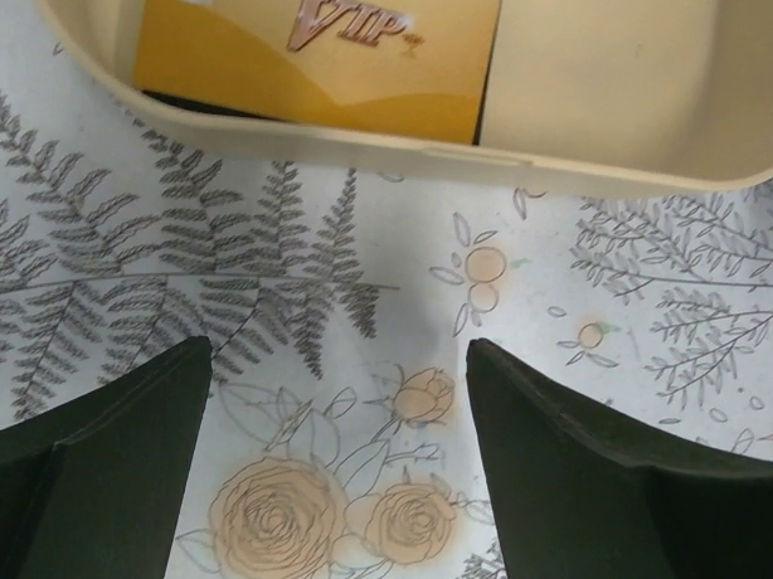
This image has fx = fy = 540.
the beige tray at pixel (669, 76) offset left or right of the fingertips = 10 cm right
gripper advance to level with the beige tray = 8 cm
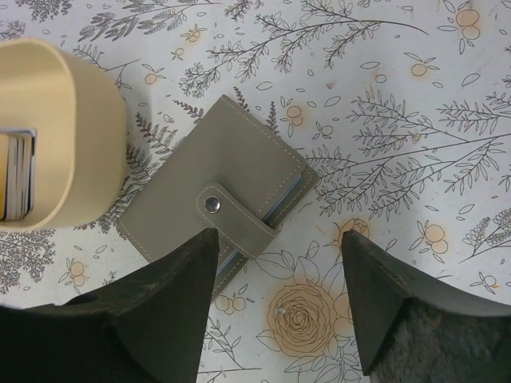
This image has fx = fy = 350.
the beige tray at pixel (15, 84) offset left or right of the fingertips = 18 cm left
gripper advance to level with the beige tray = 12 cm
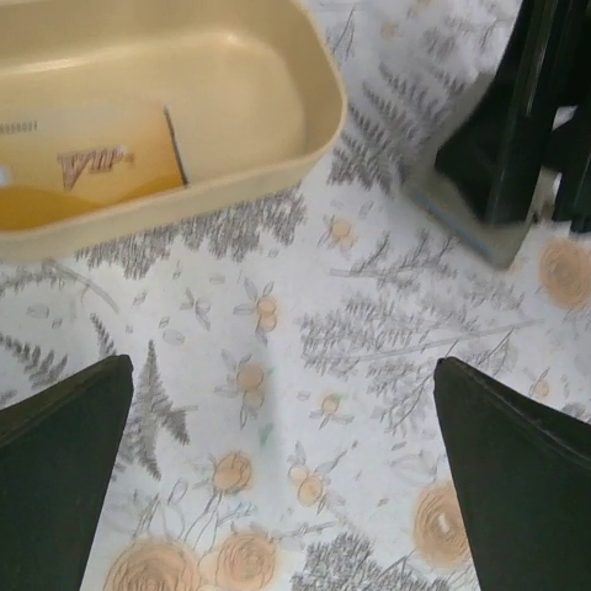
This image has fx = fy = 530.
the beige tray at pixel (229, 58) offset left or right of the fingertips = 3 cm left
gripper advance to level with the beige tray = 21 cm
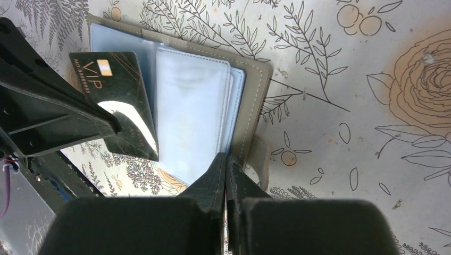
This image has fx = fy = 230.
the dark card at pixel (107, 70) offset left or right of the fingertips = 8 cm left
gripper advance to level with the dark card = 5 cm
